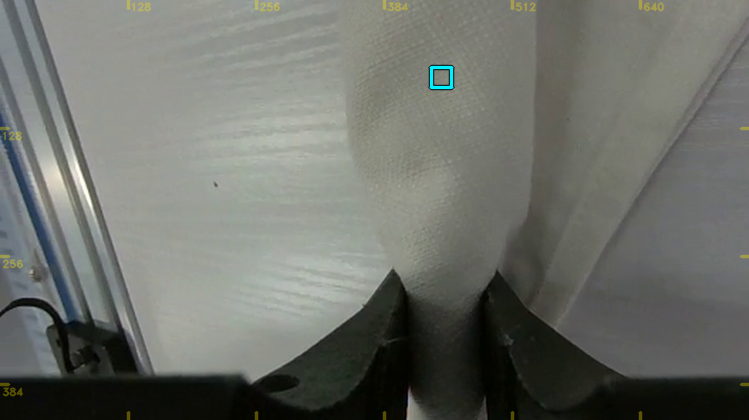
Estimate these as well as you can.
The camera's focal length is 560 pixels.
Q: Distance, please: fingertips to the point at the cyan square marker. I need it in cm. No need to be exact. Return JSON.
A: {"result_cm": 6}
